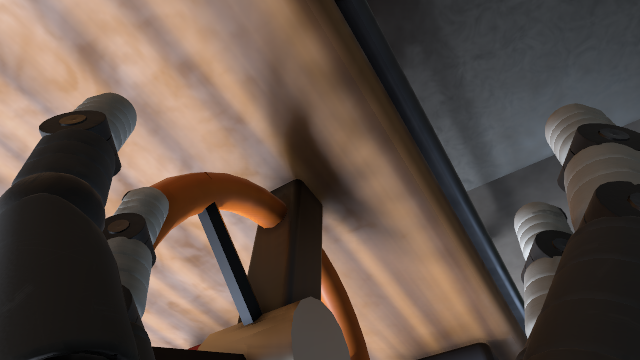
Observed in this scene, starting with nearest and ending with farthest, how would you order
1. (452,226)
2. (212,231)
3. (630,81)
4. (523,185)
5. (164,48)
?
(212,231) → (164,48) → (452,226) → (630,81) → (523,185)

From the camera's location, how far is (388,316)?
392 millimetres

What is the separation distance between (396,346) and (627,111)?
46.94 inches

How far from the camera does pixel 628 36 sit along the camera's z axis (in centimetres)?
103.7

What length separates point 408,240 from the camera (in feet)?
1.064

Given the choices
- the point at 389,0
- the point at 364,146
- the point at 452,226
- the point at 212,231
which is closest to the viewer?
the point at 212,231

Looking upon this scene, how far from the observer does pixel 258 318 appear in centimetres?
19.6

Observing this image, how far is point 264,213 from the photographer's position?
24.7cm

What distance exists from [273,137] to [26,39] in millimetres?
155

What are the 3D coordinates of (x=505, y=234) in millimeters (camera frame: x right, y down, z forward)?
(722, 212, 1509)

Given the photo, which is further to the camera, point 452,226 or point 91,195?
point 452,226

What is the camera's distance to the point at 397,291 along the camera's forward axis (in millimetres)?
367

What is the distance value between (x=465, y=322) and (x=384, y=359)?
0.107 metres

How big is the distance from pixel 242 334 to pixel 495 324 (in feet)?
1.023

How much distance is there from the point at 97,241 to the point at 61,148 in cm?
3.5

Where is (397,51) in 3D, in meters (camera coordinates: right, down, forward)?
(0.214, -0.356, 1.073)

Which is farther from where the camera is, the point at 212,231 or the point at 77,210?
the point at 212,231

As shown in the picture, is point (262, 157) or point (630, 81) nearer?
point (262, 157)

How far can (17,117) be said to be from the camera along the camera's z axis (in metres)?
0.259

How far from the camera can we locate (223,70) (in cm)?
23.7

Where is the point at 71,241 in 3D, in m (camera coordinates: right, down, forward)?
(-0.040, 0.010, 0.063)

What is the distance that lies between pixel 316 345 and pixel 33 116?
23.7cm

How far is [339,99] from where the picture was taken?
0.810ft
